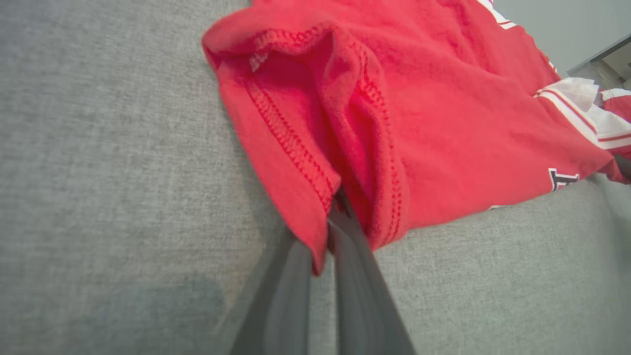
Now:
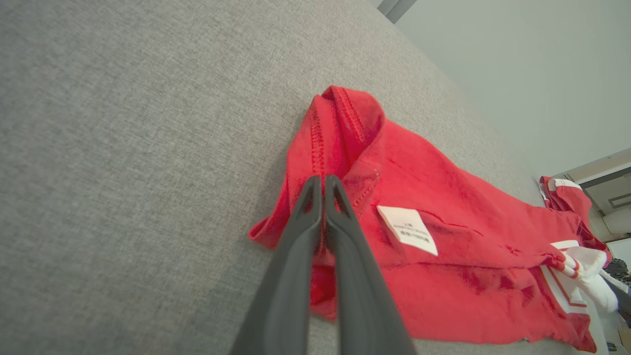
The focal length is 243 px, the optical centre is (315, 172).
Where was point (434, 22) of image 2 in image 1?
out of view
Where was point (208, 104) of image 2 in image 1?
[131, 304]
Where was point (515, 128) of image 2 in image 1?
[531, 20]
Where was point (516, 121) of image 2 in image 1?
[532, 12]
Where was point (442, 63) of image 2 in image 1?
out of view
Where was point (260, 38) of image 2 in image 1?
[176, 104]
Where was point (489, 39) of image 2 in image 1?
out of view
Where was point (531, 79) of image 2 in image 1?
out of view
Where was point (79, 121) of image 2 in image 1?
out of view
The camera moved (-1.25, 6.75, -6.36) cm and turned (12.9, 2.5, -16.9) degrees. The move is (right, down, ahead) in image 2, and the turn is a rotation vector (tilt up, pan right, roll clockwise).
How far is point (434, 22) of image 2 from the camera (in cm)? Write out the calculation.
Match in image 1: out of view, so can't triangulate
Estimated depth ≈ 63.3 cm
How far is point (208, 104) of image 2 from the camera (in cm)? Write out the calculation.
Match in image 1: (131, 304)
Lens distortion: too large to triangulate
Estimated depth ≈ 11.9 cm
